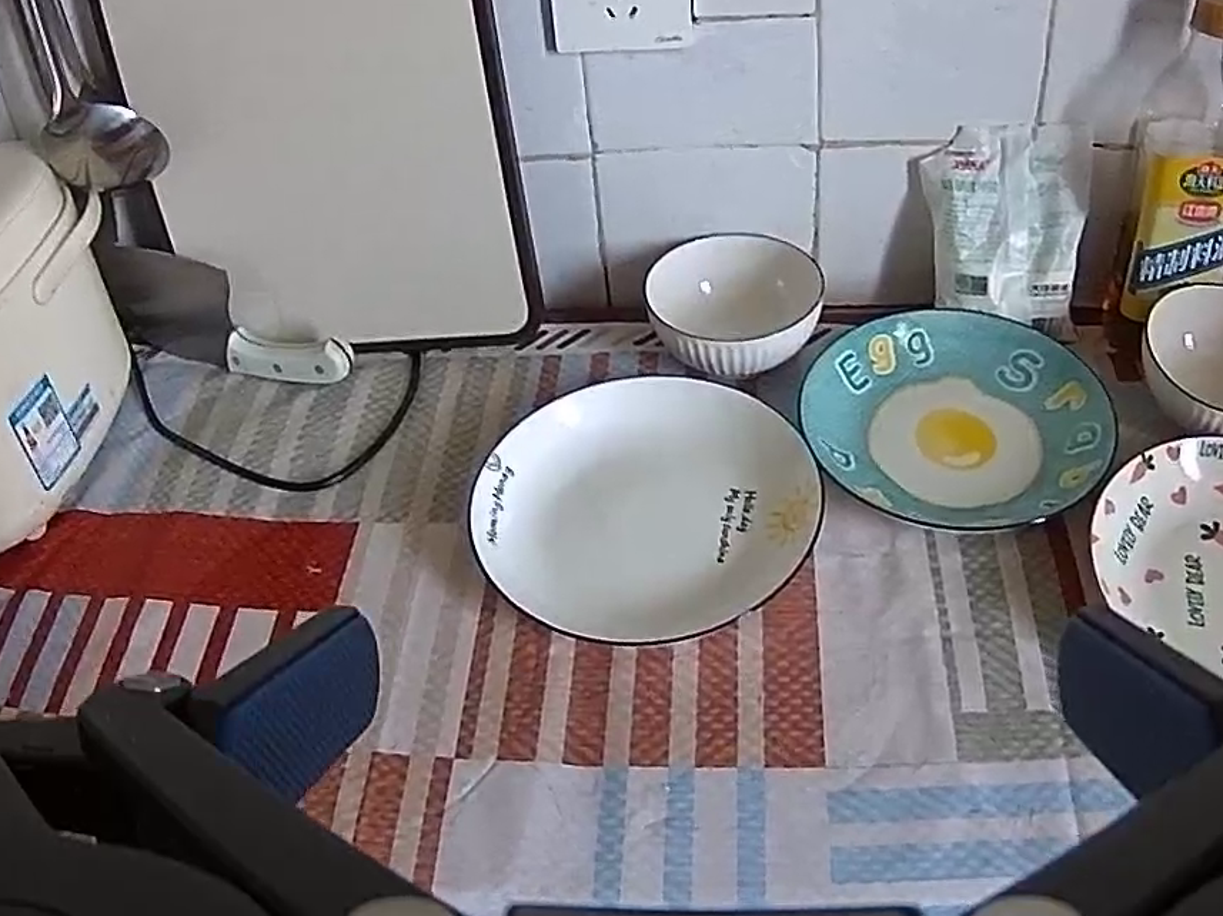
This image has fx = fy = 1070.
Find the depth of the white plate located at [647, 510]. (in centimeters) 63.0 cm.
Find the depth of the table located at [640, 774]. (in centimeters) 50.2 cm.
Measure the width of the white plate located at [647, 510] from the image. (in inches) 8.0 in.
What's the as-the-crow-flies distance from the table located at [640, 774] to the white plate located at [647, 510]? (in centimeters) 17.4 cm.
